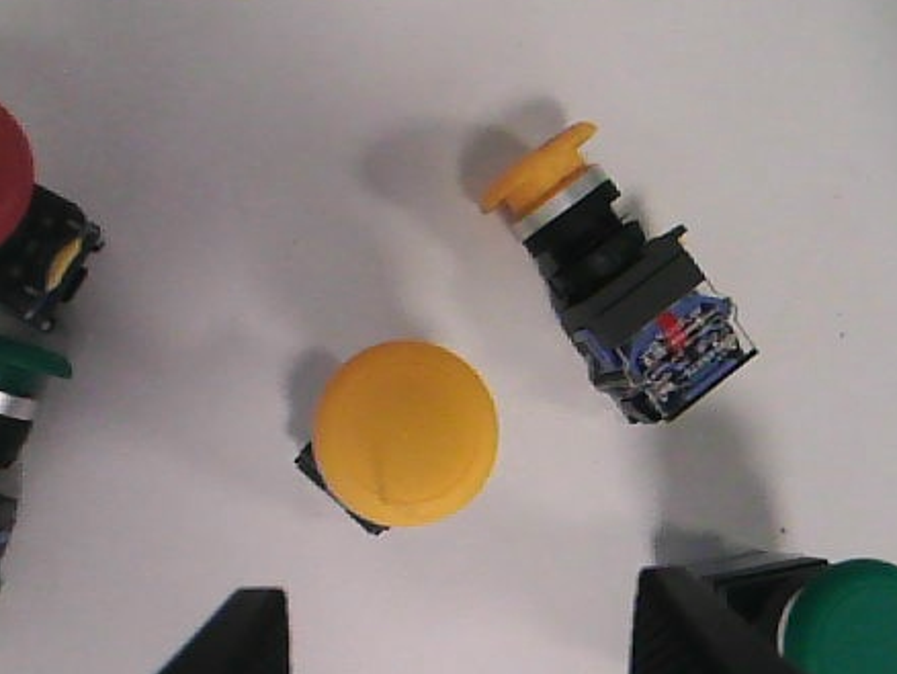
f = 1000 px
How broad is the yellow button at (404,433)?
3.8 cm.
How far away does the green button at (869,634) sit from the point where this was shot?
23.1 cm.
Find the depth of the yellow button at (404,433).
21.0 cm.
